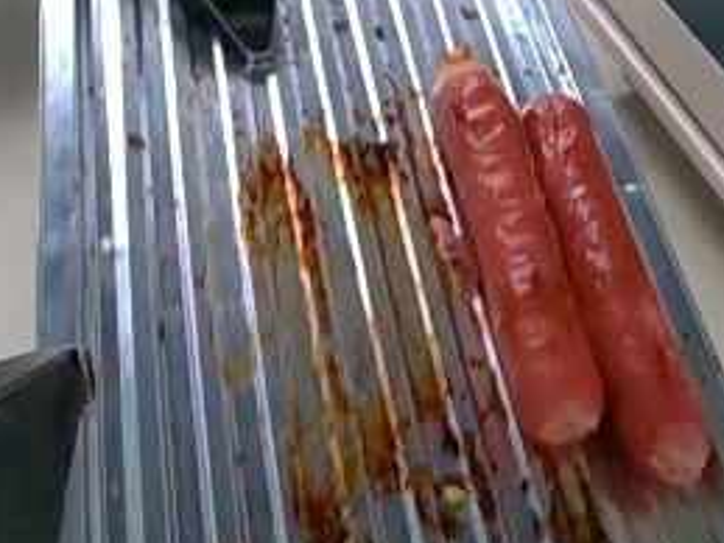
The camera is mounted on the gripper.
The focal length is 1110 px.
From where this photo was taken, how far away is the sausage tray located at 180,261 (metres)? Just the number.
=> 0.259
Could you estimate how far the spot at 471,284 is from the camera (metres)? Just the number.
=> 0.273
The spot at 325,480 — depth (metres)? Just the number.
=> 0.235
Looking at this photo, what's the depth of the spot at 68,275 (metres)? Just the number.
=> 0.235
